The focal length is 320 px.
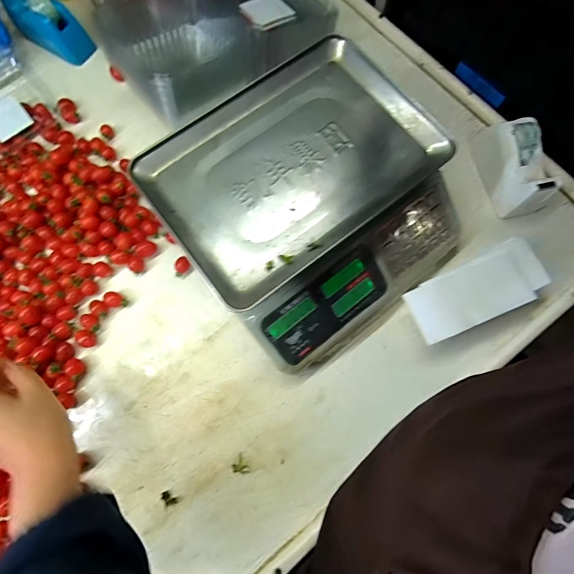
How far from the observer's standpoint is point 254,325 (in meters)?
0.387

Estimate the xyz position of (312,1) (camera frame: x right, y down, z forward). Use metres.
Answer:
(0.046, -0.501, 0.559)

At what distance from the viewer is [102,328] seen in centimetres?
47.8

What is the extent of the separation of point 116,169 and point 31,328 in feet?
0.926

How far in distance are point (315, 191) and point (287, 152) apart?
65mm

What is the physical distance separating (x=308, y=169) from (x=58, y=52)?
0.588 meters

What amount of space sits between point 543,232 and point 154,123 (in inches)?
26.96

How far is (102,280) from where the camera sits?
49.2 centimetres

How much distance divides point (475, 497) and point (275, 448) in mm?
291

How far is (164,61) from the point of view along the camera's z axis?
54.6 cm

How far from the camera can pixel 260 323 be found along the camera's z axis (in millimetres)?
386

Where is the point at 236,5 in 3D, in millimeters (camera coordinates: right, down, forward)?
(-83, -465, 530)

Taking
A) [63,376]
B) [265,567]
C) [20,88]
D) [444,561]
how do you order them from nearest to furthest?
[444,561] → [265,567] → [63,376] → [20,88]

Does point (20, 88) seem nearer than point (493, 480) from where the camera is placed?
No

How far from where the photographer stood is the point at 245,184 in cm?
39.0

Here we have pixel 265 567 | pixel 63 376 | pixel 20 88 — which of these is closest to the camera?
pixel 265 567

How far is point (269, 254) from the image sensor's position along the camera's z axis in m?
0.367

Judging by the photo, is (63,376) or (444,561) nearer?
(444,561)

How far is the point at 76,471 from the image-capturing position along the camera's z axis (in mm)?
295

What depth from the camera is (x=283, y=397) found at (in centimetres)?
44.8

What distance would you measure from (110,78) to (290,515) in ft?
2.503

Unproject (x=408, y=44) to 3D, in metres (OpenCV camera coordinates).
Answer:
(0.224, -0.444, 0.581)

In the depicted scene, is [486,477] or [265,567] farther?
[265,567]
